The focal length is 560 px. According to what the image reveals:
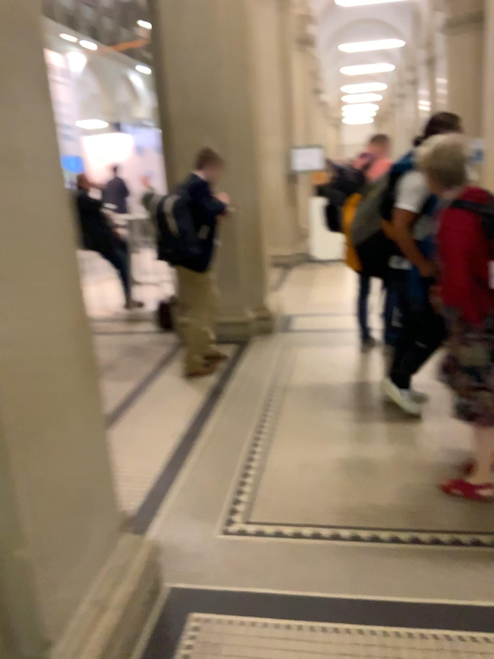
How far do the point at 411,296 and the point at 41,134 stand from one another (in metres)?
2.41

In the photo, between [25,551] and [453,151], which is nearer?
[25,551]

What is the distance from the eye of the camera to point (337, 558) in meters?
2.20

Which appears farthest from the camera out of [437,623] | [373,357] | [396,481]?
[373,357]

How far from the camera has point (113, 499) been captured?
200 centimetres

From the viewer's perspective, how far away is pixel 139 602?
1.91 m

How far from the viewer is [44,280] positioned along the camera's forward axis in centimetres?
153

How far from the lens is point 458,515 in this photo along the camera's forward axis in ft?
7.93

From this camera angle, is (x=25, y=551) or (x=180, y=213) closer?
(x=25, y=551)

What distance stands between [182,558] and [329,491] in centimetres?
78

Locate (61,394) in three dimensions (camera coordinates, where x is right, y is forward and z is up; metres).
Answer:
(-0.54, 1.61, -0.19)

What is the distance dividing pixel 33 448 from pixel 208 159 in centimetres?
300

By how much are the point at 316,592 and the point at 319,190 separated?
9.90 ft

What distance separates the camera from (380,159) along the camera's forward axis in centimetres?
411

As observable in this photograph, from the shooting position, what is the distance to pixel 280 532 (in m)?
2.38

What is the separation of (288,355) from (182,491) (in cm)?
210

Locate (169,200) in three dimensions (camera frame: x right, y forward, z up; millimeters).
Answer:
(-542, 3857, 878)

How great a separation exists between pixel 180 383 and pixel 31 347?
9.19 ft

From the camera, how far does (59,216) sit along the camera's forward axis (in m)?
1.60

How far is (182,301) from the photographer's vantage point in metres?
4.24

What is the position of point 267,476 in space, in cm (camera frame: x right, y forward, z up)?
(10, 283, -76)

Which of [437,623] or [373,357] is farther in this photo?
[373,357]

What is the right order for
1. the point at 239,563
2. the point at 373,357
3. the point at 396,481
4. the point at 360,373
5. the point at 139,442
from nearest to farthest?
the point at 239,563
the point at 396,481
the point at 139,442
the point at 360,373
the point at 373,357
